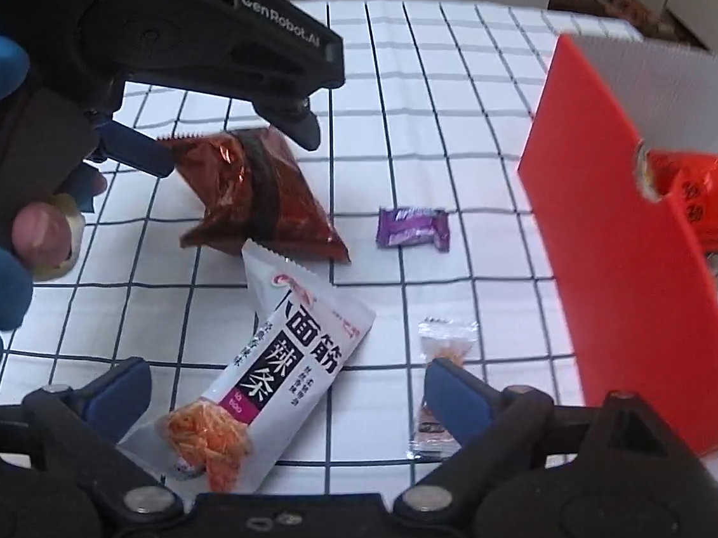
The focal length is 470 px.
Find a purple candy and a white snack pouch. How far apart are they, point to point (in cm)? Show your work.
Purple candy: at (404, 226), depth ≈ 24.9 cm
White snack pouch: at (224, 441), depth ≈ 15.3 cm
Gap in the image plane ≈ 11.5 cm
Depth gap = 24.9 − 15.3 = 9.6 cm
Total distance = √(gap in the image plane² + depth gap²) = √(11.5² + 9.6²) = 15.0 cm
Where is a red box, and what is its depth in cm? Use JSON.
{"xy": [637, 289], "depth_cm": 14.8}
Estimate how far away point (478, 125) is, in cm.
29.9
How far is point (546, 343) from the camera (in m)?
0.208
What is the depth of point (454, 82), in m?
0.328
